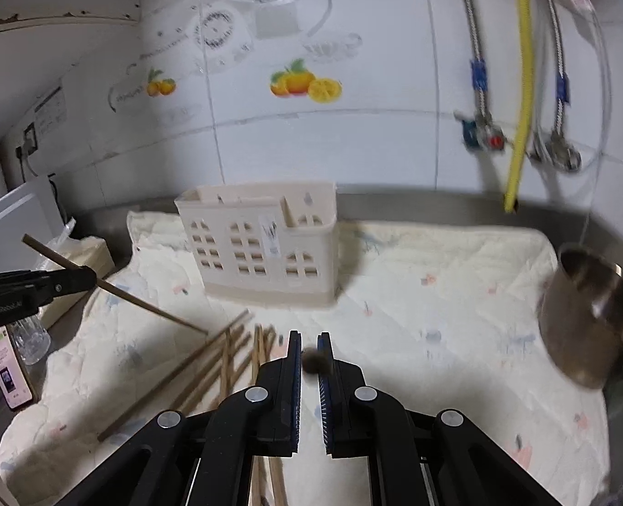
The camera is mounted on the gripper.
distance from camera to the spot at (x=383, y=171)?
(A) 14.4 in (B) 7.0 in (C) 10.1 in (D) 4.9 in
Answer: (A)
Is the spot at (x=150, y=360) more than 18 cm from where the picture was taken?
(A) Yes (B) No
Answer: (A)
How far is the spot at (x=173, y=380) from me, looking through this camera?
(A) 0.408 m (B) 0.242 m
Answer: (B)
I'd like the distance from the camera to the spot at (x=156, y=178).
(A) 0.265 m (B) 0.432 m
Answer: (B)
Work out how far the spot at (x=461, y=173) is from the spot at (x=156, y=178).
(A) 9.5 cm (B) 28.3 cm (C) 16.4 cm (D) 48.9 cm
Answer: (D)
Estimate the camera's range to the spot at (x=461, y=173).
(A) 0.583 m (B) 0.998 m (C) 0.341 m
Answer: (C)
